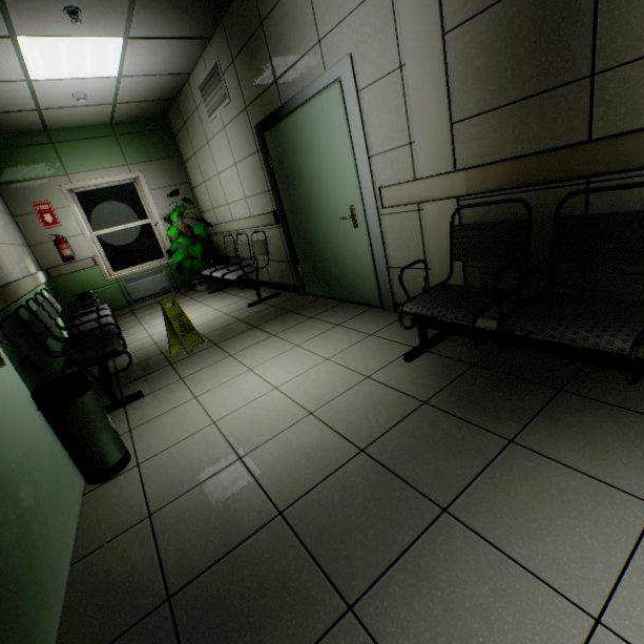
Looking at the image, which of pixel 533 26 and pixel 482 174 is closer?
pixel 533 26

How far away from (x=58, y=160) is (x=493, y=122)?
22.6 feet

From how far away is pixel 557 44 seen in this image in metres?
1.67

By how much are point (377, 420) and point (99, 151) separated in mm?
7016

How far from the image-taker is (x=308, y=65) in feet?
10.0

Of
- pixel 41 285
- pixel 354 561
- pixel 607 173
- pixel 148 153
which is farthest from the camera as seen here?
pixel 148 153

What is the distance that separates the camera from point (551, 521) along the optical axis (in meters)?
1.21

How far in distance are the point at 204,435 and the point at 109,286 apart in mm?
5619

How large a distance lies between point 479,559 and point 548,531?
0.89 ft

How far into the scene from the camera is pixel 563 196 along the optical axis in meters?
1.89

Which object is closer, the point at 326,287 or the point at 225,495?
the point at 225,495

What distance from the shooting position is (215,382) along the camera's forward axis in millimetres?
2883

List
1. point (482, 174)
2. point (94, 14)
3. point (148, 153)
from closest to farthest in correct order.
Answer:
point (482, 174) → point (94, 14) → point (148, 153)

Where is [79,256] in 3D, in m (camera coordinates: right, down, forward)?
(-4.45, -1.19, 6.16)

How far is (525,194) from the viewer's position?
2037 millimetres

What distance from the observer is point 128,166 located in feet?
20.9

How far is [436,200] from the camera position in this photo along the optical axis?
2.48m

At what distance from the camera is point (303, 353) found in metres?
3.01

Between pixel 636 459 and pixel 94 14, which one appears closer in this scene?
pixel 636 459

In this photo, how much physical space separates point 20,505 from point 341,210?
10.3ft

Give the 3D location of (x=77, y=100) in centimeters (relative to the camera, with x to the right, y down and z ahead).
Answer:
(-341, -308, 469)

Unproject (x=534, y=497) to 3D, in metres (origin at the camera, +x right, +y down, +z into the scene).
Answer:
(0.83, 0.68, 1.30)

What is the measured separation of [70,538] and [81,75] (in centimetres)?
518
